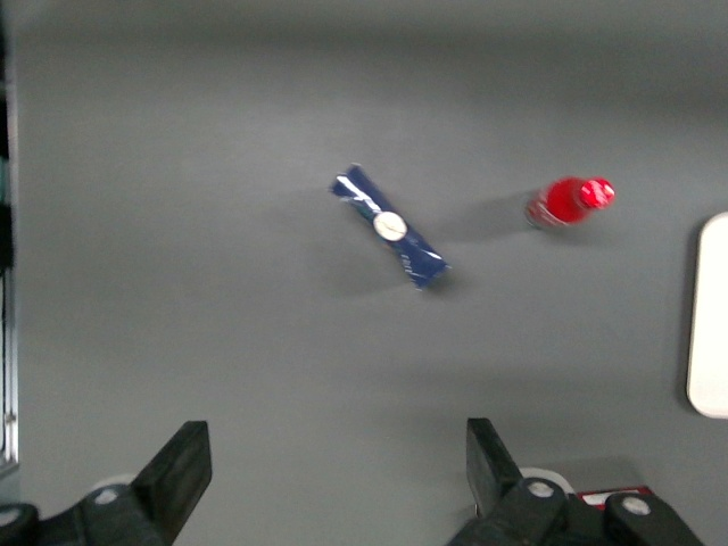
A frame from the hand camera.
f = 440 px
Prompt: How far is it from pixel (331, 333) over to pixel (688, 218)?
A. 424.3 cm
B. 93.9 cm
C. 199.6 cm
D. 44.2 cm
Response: D

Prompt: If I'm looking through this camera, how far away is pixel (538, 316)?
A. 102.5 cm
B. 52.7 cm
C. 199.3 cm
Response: B

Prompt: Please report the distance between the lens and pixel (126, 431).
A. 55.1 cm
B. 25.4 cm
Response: A

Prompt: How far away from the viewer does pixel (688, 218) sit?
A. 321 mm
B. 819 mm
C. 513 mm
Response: C

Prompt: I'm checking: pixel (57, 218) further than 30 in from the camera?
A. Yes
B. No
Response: B

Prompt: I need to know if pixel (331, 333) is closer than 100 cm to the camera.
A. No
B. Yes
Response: B

